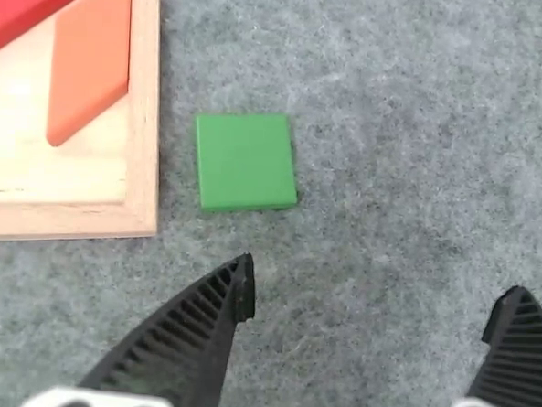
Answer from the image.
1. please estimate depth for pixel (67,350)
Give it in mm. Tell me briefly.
Somewhere near 136 mm.
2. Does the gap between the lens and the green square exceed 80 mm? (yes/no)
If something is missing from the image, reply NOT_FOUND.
yes
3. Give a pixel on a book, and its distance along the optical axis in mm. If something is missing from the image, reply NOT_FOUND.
NOT_FOUND
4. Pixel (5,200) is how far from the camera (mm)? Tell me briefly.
Maybe 141 mm.
